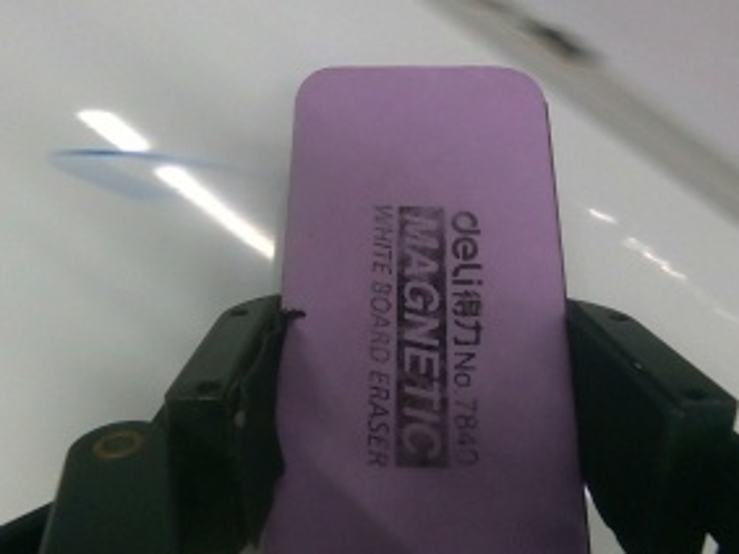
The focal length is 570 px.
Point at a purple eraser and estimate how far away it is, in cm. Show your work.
Position in the image: (429, 531)
Endpoints: (285, 347), (565, 347)
Size in pixels = 565 - 285 = 280 px
Physical size ≈ 4.2 cm
Distance from the camera = focal length · physical size / size in pixels = 570 · 4.2 / 280 = 8.6 cm
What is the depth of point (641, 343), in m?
0.078
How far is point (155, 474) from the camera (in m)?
0.061
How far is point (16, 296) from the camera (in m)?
0.116
